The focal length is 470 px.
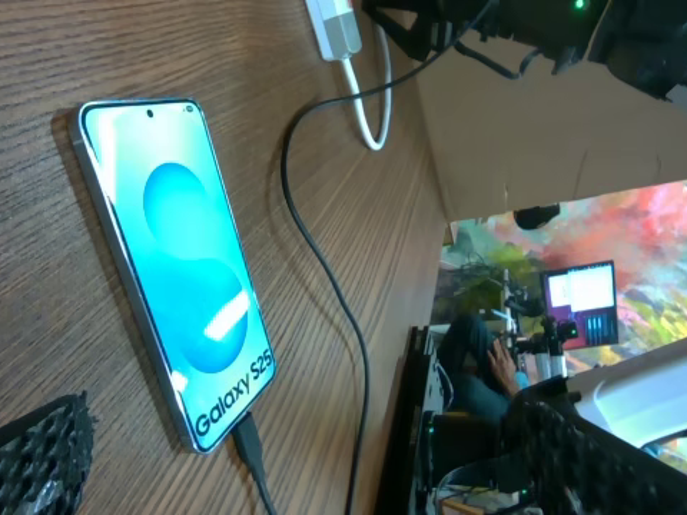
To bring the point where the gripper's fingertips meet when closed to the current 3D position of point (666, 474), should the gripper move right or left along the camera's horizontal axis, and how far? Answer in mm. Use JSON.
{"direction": "right", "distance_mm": 51}

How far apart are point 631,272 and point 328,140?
95.22 inches

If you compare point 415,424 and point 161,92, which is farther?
point 415,424

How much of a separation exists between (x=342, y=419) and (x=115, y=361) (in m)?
0.210

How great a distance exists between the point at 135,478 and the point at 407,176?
1.731ft

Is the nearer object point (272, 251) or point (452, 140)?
point (272, 251)

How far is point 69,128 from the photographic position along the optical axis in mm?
155

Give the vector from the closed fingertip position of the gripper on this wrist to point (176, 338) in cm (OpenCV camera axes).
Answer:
(-6.0, -0.2, 8.7)

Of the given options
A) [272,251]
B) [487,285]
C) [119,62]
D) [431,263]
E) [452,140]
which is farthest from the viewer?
[487,285]

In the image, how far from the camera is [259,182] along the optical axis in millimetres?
271

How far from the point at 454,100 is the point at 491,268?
5.964 ft

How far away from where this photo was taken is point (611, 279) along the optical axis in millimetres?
2294

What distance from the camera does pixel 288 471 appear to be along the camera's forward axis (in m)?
0.260

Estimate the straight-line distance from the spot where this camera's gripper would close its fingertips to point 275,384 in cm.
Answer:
17.1

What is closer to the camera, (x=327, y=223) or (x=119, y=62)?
(x=119, y=62)

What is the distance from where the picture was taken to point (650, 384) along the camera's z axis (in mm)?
357

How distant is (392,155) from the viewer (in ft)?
1.864

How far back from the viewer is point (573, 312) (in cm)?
237.9

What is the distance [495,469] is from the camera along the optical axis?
1.285 feet

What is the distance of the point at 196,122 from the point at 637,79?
13.83 inches

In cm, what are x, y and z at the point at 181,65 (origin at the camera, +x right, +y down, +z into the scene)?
(-7.8, -9.2, 21.7)

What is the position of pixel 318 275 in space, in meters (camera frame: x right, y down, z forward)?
(-0.018, 0.013, 0.329)

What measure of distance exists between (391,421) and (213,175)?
0.309 metres

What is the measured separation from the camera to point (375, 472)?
1.252 feet

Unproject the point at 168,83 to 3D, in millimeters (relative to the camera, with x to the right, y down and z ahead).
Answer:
(-80, -79, 206)

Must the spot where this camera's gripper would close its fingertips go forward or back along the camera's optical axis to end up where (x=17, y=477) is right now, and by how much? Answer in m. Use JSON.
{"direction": "back", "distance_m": 0.025}

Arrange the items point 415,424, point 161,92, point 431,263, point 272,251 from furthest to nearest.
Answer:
1. point 431,263
2. point 415,424
3. point 272,251
4. point 161,92
